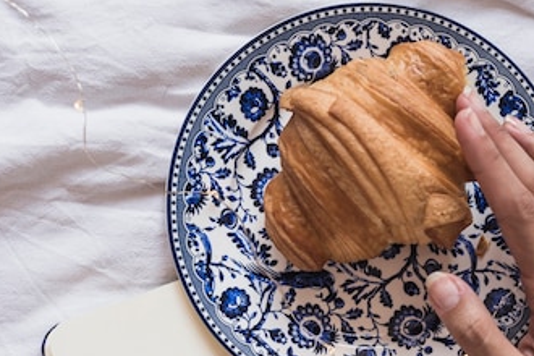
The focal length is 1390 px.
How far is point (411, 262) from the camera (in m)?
0.688
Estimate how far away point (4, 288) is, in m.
0.685
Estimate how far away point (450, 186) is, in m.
0.636
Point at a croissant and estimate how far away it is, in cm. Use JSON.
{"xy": [371, 159], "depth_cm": 62.6}
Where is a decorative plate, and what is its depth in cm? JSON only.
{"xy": [337, 301], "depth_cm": 68.6}
